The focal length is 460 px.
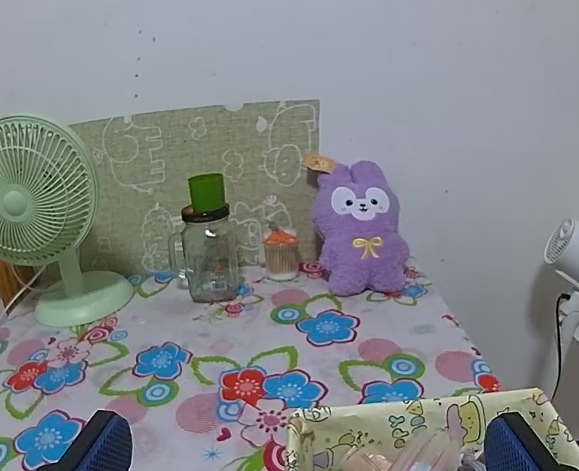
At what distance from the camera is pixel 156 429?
42.5cm

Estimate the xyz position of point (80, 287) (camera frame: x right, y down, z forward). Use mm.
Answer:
(-339, 78, 696)

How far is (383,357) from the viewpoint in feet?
1.724

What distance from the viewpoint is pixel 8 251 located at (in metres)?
0.563

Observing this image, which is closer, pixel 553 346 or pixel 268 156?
pixel 268 156

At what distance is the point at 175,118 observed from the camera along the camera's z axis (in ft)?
2.424

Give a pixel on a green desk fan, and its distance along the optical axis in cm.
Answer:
[31, 209], 53.9 cm

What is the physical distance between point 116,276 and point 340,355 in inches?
16.69

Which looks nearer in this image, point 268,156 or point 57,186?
point 57,186

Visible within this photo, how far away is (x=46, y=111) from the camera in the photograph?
715mm

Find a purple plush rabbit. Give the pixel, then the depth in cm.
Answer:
(364, 230), 68.3 cm

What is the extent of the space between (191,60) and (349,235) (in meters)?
0.381

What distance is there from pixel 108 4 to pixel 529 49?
0.733 meters

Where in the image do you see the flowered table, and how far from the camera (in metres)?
[190,368], 0.526 metres

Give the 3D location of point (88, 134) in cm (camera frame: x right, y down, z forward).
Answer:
(-34.5, -18.1, 73.5)

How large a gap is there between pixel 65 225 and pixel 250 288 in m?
0.304

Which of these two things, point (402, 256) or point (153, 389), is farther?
point (402, 256)

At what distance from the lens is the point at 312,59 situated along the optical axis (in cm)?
71.9

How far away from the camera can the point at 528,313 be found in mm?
887

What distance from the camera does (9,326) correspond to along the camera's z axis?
0.644m
